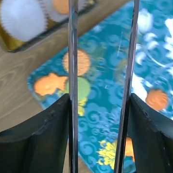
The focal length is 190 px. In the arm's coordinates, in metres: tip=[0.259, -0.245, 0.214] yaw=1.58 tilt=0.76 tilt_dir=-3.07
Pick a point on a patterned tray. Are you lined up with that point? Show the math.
Patterned tray: pixel (172, 69)
Where the gripper would land if lowered vertically: (107, 70)
Gap right in the picture ≈ 0.118 m
Gap up in the picture ≈ 0.003 m
Picture right, in the arm's axes = (cos(yaw), sin(yaw)) = (cos(1.58), sin(1.58)) = (-0.009, 1.000)
Picture up, in the arm's axes = (-sin(yaw), cos(yaw)) = (-1.000, -0.009)
Move = gap right * picture right + gap up * picture up = 0.118 * (-0.009, 1.000) + 0.003 * (-1.000, -0.009) = (-0.004, 0.118) m
Target = tip + move = (0.259, -0.245) + (-0.004, 0.118) = (0.255, -0.127) m
Distance to move = sqrt((-0.004)^2 + 0.118^2) = 0.118 m
Lined up (within 0.02 m)? 0.118 >= 0.02, so no
